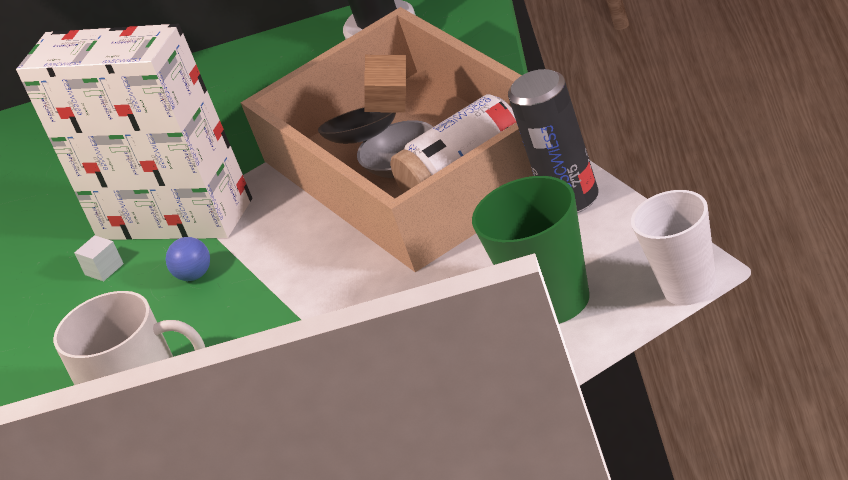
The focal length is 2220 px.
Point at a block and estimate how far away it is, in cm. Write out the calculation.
Location: (99, 258)
Edges: (83, 271), (114, 245)
Size in pixels = √((114 − 83)² + (271 − 245)²) = 40 px
Physical size ≈ 4.2 cm
Distance from the camera = focal length × physical size / size in pixels = 2220 × 4.2 / 40 = 233.1 cm
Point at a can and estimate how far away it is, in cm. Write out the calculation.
Location: (553, 132)
Edges: (526, 151), (580, 133)
Size in pixels = √((580 − 526)² + (151 − 133)²) = 57 px
Physical size ≈ 5.2 cm
Distance from the camera = focal length × physical size / size in pixels = 2220 × 5.2 / 57 = 202.5 cm
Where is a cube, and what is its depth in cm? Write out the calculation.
Location: (385, 83)
Edges: (385, 55), (385, 111)
Size in pixels = 111 − 55 = 56 px
Physical size ≈ 5.5 cm
Distance from the camera = focal length × physical size / size in pixels = 2220 × 5.5 / 56 = 218.0 cm
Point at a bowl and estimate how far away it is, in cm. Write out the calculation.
Location: (356, 126)
Edges: (322, 135), (395, 114)
Size in pixels = √((395 − 322)² + (135 − 114)²) = 76 px
Physical size ≈ 7.5 cm
Distance from the camera = focal length × physical size / size in pixels = 2220 × 7.5 / 76 = 219.1 cm
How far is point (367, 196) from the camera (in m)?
2.053
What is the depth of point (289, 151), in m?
2.189
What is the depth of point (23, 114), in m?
2.518
